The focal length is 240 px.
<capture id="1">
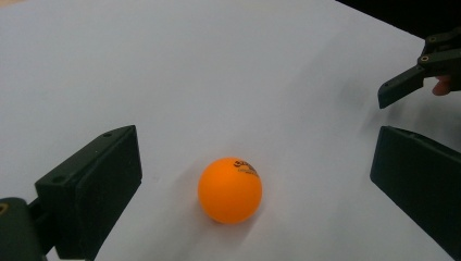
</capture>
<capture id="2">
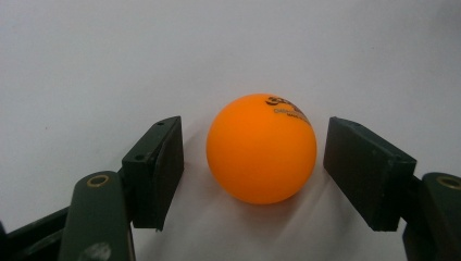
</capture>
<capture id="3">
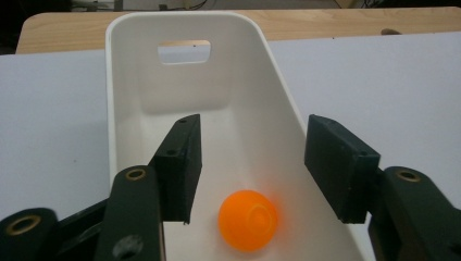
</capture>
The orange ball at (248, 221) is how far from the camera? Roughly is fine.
~17 cm
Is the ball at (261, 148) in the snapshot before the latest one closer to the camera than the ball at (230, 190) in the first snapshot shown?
Yep
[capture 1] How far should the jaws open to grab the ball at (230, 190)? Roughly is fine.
~4 cm
